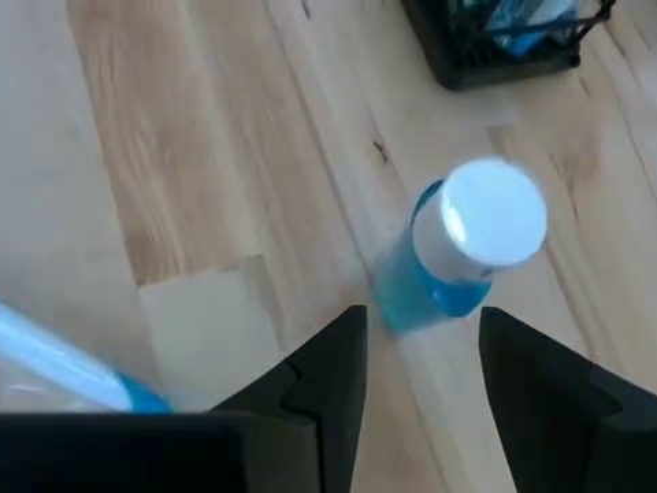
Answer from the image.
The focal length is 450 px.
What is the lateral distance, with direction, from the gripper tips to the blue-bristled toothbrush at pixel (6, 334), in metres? left 0.121 metres
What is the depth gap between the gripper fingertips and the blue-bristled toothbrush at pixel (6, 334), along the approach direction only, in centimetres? around 1.6 centimetres
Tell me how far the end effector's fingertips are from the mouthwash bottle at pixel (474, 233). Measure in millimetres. around 34 millimetres
